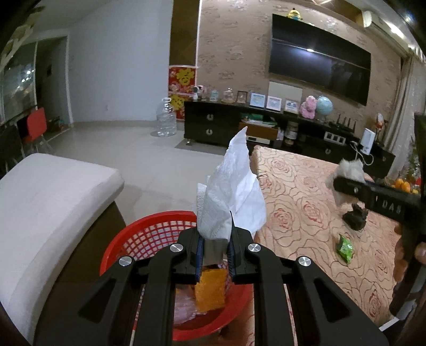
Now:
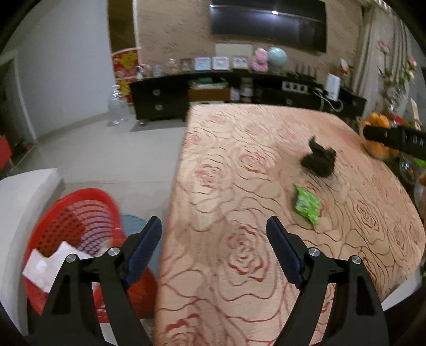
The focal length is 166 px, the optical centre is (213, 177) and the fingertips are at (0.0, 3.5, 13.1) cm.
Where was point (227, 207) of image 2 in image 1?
[297, 245]
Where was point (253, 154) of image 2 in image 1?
[311, 205]
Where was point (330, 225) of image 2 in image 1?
[357, 264]
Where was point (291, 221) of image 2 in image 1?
[335, 258]
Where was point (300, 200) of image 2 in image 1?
[343, 245]
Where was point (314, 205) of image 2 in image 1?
[350, 249]
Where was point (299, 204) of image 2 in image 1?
[342, 248]
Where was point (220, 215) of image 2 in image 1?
[293, 250]
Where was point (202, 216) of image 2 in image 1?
[282, 249]
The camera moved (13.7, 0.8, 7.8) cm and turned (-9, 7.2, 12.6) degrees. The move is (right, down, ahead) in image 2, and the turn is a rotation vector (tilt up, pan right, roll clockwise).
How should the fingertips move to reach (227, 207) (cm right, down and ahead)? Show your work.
In image 1: (297, 245)
Lens distortion: too large to triangulate
Estimated depth ≈ 24.9 cm
Right of the camera ≈ 2.2 cm
Down from the camera ≈ 4.7 cm
From the fingertips = (right, down, depth) - fingertips = (2.2, 4.7, 24.9) - (0.0, 3.5, 13.1) = (2.2, 1.2, 11.8) cm
Between the fingers? no
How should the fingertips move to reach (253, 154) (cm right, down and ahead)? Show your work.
In image 1: (311, 205)
Lens distortion: too large to triangulate
Estimated depth ≈ 34.9 cm
Right of the camera ≈ 8.7 cm
Down from the camera ≈ -4.9 cm
From the fingertips = (right, down, depth) - fingertips = (8.7, -4.9, 34.9) - (0.0, 3.5, 13.1) = (8.7, -8.4, 21.8) cm
Between the fingers? no
